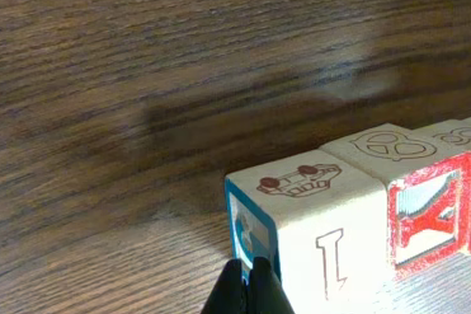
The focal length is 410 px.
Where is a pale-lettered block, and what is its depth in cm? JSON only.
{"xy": [423, 169], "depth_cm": 10.4}
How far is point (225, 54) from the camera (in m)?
0.107
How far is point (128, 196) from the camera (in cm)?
10.4
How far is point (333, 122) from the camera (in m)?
0.127
